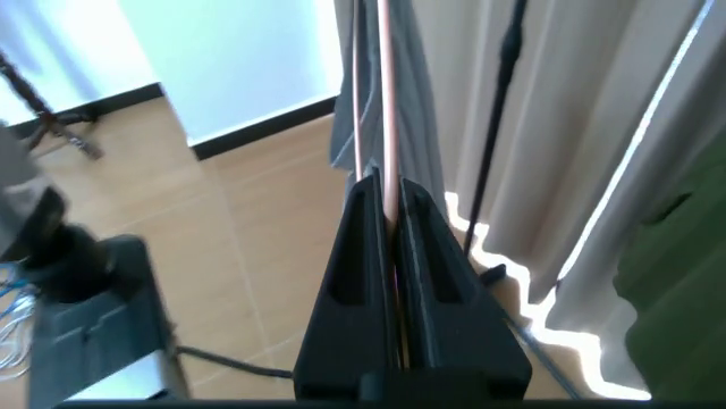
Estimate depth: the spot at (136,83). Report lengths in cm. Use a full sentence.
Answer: The spot at (136,83) is at a depth of 222.4 cm.
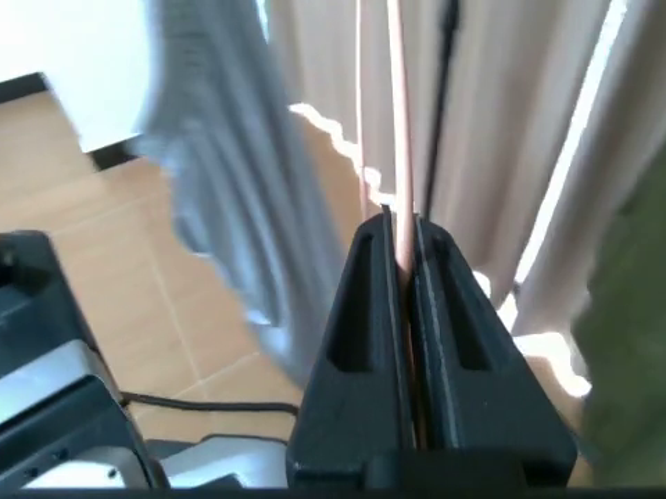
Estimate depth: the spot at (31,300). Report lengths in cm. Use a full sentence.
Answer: The spot at (31,300) is at a depth of 51.4 cm.
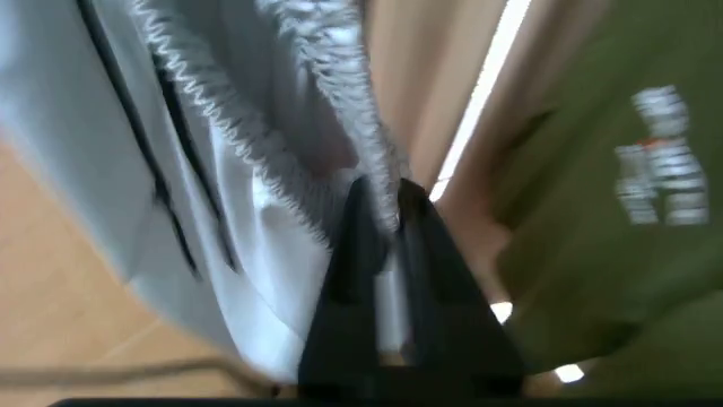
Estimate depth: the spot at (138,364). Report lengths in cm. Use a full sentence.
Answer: The spot at (138,364) is at a depth of 88.3 cm.
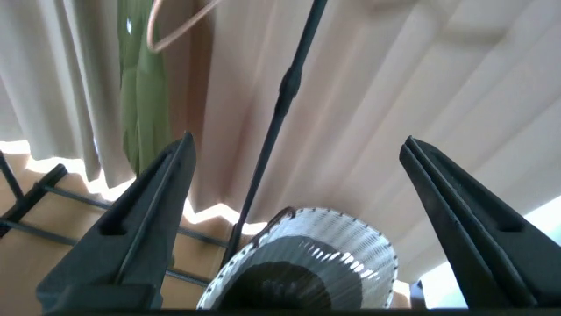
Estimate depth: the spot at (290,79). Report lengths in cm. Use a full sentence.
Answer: The spot at (290,79) is at a depth of 48.8 cm.
